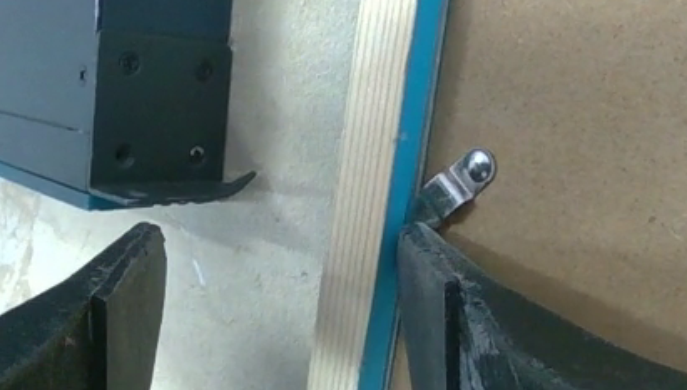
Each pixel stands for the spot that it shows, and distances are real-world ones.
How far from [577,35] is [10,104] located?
16.0cm

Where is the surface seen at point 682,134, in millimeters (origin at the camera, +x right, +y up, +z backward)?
(56, 10, -125)

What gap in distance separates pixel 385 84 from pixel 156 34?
70 millimetres

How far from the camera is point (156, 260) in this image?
0.446 ft

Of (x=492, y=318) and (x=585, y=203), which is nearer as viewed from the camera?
(x=492, y=318)

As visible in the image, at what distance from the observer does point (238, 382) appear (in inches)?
8.34

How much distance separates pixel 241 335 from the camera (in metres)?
0.21

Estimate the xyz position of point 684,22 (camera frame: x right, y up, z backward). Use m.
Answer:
(0.056, 0.029, -0.123)

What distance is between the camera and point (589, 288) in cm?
13.4

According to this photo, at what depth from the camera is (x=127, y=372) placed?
113 mm

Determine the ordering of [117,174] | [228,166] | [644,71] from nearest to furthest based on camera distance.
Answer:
1. [644,71]
2. [117,174]
3. [228,166]

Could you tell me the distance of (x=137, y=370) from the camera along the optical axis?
0.12m

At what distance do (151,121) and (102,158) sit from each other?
0.02m

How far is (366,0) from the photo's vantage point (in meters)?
0.15

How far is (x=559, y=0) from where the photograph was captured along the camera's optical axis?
138mm

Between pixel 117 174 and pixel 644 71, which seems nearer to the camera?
pixel 644 71

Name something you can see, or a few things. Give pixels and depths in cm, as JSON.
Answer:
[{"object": "metal clip", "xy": [452, 183], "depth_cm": 15.0}]

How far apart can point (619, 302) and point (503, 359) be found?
0.06 meters
